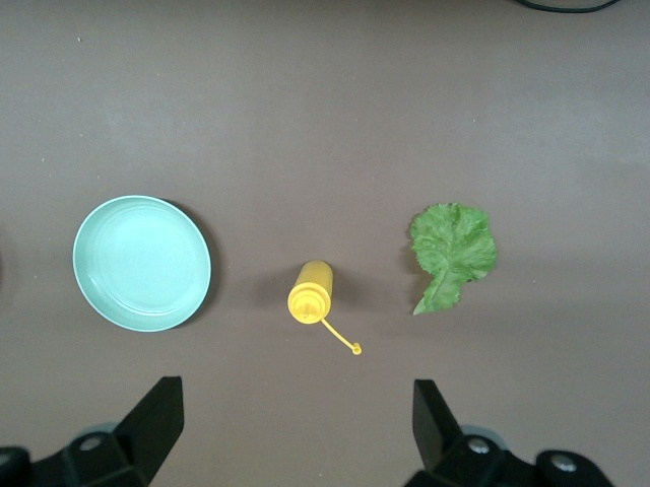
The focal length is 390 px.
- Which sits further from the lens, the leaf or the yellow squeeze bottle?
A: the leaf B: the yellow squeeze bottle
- A
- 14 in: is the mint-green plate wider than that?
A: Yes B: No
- B
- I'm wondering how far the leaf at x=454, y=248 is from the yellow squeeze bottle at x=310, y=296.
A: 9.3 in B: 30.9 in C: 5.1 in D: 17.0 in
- A
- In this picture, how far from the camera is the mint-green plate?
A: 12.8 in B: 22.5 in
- B
